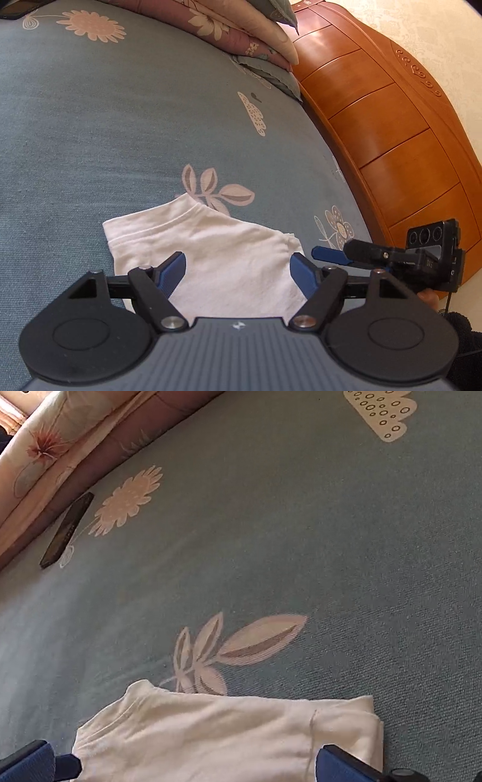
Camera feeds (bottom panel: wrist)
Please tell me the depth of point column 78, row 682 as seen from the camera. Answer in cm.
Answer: Approximately 37.5 centimeters.
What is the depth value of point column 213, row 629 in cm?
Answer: Approximately 30.1 centimeters.
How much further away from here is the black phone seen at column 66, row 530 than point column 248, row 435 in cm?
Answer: Approximately 22.4 centimeters.
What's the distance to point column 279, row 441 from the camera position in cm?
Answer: Approximately 42.0 centimeters.
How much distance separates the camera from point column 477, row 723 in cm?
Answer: Approximately 15.8 centimeters.
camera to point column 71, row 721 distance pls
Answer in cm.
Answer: Approximately 34.3 centimeters.
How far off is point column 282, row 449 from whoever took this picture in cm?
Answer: Approximately 40.6 centimeters.
